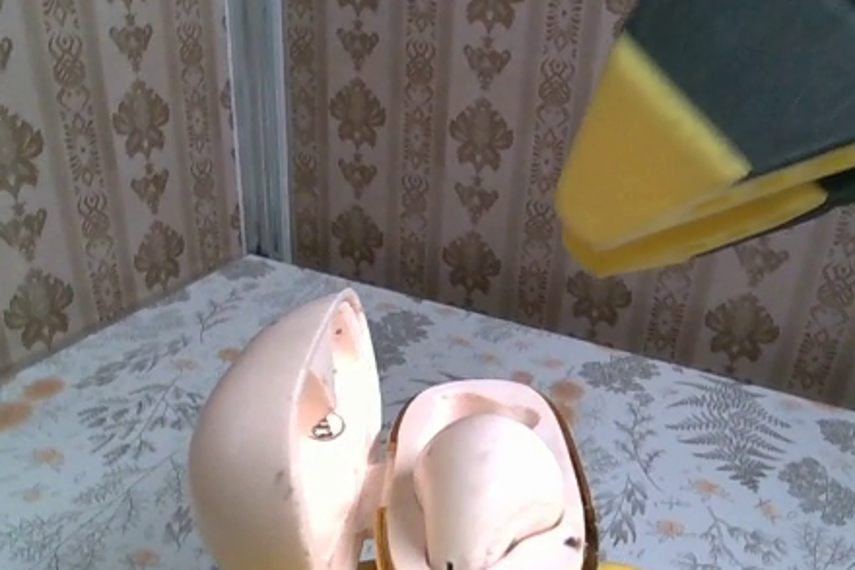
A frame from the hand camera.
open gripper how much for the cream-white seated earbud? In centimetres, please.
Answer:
roughly 1.4 cm
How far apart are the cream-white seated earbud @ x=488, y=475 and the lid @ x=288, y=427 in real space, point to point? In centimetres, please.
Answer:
roughly 1.9 cm
